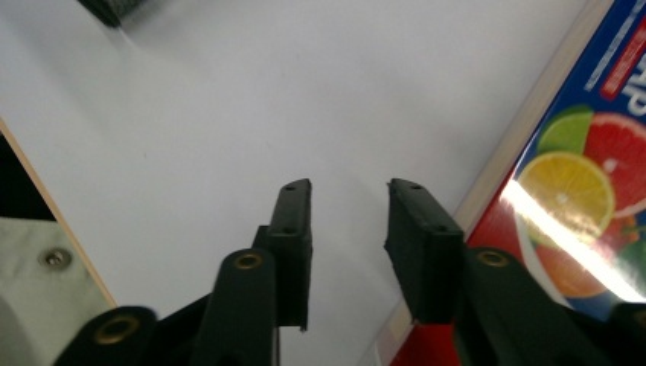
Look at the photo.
- closer one? the spot at pixel (573, 243) / the spot at pixel (369, 319)
- the spot at pixel (573, 243)
- Estimate the real-world distance between the spot at pixel (573, 243) and the spot at pixel (70, 231).
- 232mm
- In this picture, how far from the camera is the spot at pixel (70, 231)?
- 177mm
- Estimate depth: the spot at pixel (559, 48).
- 172mm
- What is the distance between the camera and the spot at pixel (297, 128)?
- 178mm
